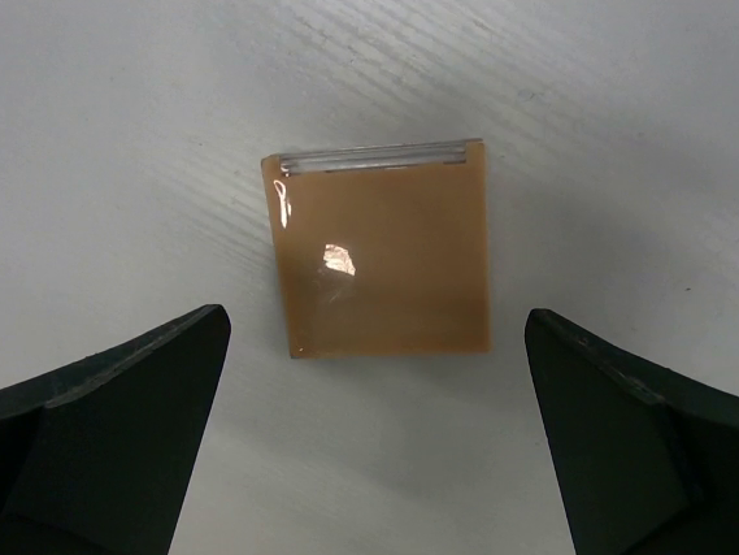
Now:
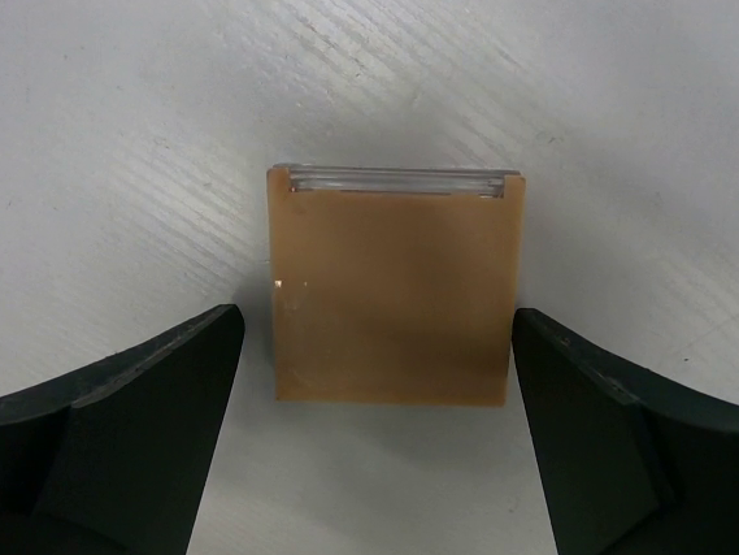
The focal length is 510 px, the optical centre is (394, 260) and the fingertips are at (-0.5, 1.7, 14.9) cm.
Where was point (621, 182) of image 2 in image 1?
[601, 127]
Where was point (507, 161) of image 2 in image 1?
[494, 121]
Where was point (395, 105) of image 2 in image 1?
[387, 83]
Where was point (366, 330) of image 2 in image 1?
[361, 294]
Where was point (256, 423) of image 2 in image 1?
[293, 377]
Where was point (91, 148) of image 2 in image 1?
[140, 152]
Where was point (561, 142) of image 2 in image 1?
[542, 96]
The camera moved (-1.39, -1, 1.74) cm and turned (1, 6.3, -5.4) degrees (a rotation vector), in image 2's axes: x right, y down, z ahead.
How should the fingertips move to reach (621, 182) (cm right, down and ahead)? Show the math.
Match in image 1: (601, 127)
Lens distortion: small
Without the rotation = (601, 127) rotated by (-1, -6.3, 5.4) degrees = (548, 158)
Parallax in x = 548 − 621 = -73 px
Pixels from centre = 548 − 394 = 154 px
Depth = (focal length × move right − pixels from centre × move ahead) / parallax = (510 × (-1.39) − 154 × 1.74) / (-73) = (-708.9 − 267.96) / (-73) = -976.86 / (-73) = 13.4 cm
Right of the camera = (x − centre x) × depth / focal length = (621 − 394) × 13.4 / 510 = 6.0 cm
Down from the camera = (y − centre y) × depth / focal length = (182 − 260) × 13.4 / 510 = -2.0 cm
From the fingertips = (right, down, depth) − fingertips = (6.0, -2.0, 13.4) − (-0.5, 1.7, 14.9) = (6.5, -3.7, -1.5) cm
If I closed now, would that point be between the fingertips? no
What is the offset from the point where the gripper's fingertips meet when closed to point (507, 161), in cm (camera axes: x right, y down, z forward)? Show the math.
Match in image 1: (494, 121)
Lens distortion: small
Without the rotation = (494, 121) rotated by (-1, -6.3, 5.4) degrees = (448, 140)
Parallax in x = 448 − 507 = -59 px
Pixels from centre = 448 − 394 = 54 px
Depth = (focal length × move right − pixels from centre × move ahead) / parallax = (510 × (-1.39) − 54 × 1.74) / (-59) = (-708.9 − 93.96) / (-59) = -802.86 / (-59) = 13.6 cm
Right of the camera = (x − centre x) × depth / focal length = (507 − 394) × 13.6 / 510 = 3.0 cm
Down from the camera = (y − centre y) × depth / focal length = (161 − 260) × 13.6 / 510 = -2.6 cm
From the fingertips = (right, down, depth) − fingertips = (3.0, -2.6, 13.6) − (-0.5, 1.7, 14.9) = (3.5, -4.3, -1.3) cm
If I closed now, would that point be between the fingertips? no
